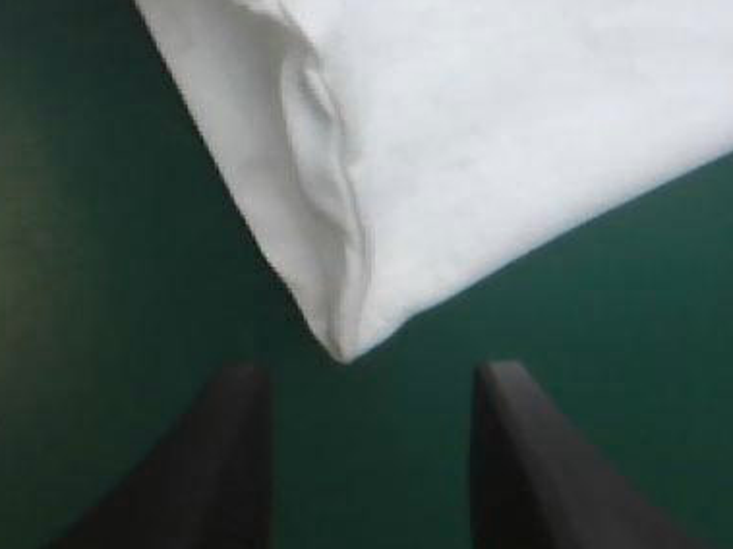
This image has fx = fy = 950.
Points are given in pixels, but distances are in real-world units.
<question>Measure the straight-line distance from the spot at (335, 345) to the spot at (198, 124).</question>
<answer>Approximately 5.3 cm</answer>
<question>What is the depth value of the spot at (335, 345)?</question>
<answer>Approximately 19.9 cm</answer>
<question>What is the distance between the camera and the spot at (287, 234)?</question>
<answer>Approximately 19.8 cm</answer>
<question>Find the difference in distance from the camera, the spot at (380, 534) versus the spot at (211, 161).</question>
<answer>Approximately 3.4 cm</answer>
<question>I'm checking: the spot at (337, 321) further than 30 cm from the camera? Write 1 for yes and 0 for no.</question>
<answer>0</answer>
<question>distance from camera to the spot at (198, 124)?</question>
<answer>Approximately 18.6 cm</answer>
<question>please estimate depth for the spot at (405, 190)</question>
<answer>Approximately 19.0 cm</answer>
